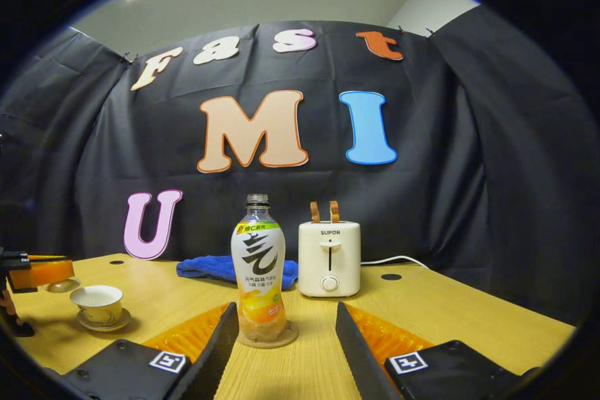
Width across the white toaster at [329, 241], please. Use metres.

0.124 metres

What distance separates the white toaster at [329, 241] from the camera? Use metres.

0.411 metres

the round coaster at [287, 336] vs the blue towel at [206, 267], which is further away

the blue towel

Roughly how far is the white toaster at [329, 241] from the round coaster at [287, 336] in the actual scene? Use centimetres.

21.6 centimetres

